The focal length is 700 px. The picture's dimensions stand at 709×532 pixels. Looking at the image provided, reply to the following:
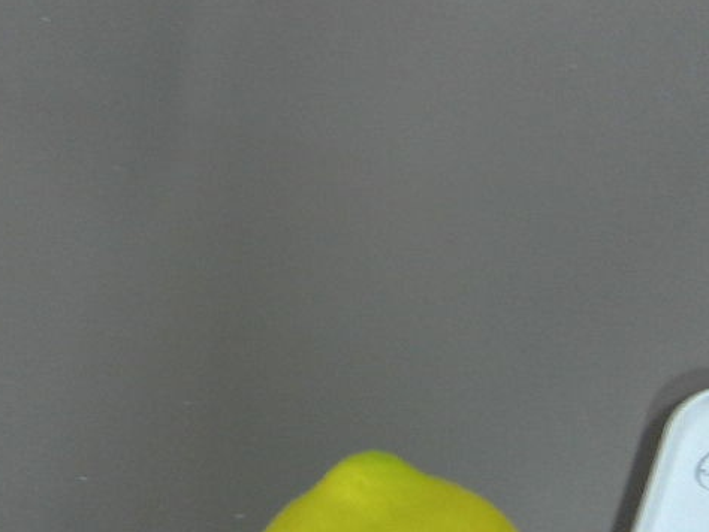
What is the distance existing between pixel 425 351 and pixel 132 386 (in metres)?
0.170

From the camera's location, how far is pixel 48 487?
0.397m

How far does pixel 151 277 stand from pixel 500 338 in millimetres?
203

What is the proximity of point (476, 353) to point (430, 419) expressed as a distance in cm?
4.7

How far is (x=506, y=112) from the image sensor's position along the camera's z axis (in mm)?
397

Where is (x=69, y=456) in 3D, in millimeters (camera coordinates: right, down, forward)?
(-166, 111, 397)

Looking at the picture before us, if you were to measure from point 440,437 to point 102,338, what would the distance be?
0.203 m

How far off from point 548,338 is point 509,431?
0.191 ft

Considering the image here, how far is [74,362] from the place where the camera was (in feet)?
1.298

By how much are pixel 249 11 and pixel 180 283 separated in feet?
0.514

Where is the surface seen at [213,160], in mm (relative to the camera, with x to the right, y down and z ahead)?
(-80, -59, 394)

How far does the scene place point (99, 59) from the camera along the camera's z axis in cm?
39.1

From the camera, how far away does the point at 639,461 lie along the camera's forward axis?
15.94 inches

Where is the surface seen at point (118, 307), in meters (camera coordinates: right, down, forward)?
(-0.135, 0.024, 0.395)

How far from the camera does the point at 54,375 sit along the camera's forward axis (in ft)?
1.297

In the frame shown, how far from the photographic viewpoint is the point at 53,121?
391 mm

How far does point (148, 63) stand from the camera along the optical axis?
0.391 metres

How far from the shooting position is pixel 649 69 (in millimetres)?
398
